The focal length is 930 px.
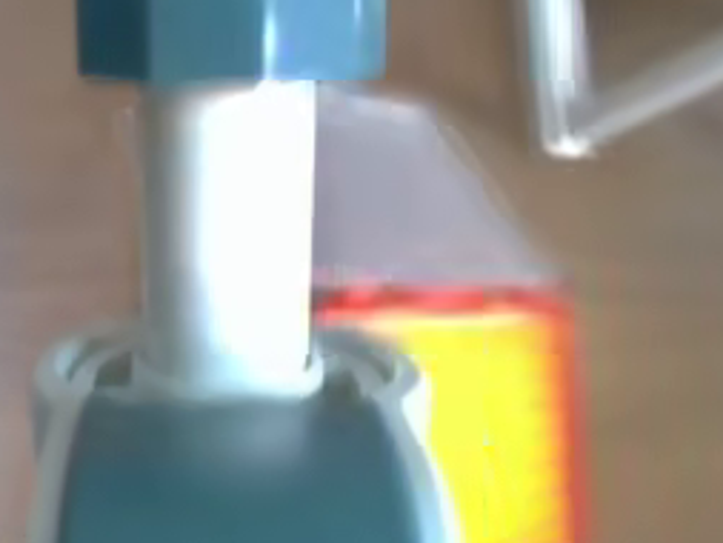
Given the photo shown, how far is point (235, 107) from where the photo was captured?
7.1 cm

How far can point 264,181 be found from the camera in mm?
74

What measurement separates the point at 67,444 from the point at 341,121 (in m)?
0.314

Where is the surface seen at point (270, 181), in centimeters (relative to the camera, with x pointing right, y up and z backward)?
(-0.8, 0.7, -7.5)

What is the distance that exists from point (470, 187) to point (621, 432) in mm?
165

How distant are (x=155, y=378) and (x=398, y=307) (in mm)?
229

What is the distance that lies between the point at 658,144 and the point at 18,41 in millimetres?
446

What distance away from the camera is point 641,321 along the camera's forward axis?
554mm

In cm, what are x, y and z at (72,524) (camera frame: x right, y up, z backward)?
(-2.1, -1.8, -6.4)

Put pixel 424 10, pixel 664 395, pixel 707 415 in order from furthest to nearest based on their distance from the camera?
pixel 707 415 > pixel 664 395 > pixel 424 10

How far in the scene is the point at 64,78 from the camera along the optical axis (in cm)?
27.5

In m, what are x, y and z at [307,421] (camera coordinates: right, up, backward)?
(-0.005, -0.012, -0.075)

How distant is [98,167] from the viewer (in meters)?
0.281

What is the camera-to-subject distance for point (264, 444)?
0.072 metres

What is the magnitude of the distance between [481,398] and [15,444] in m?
0.153

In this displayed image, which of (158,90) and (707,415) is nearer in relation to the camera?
(158,90)

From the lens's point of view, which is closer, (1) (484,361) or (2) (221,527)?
(2) (221,527)

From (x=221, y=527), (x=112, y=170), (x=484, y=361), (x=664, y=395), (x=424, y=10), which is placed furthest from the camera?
(x=664, y=395)

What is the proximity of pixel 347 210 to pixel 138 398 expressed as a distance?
297 millimetres

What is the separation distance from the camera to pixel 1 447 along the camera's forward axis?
24.3 cm

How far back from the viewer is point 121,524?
65 mm

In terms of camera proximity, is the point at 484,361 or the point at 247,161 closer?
the point at 247,161

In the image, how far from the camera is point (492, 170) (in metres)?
0.460
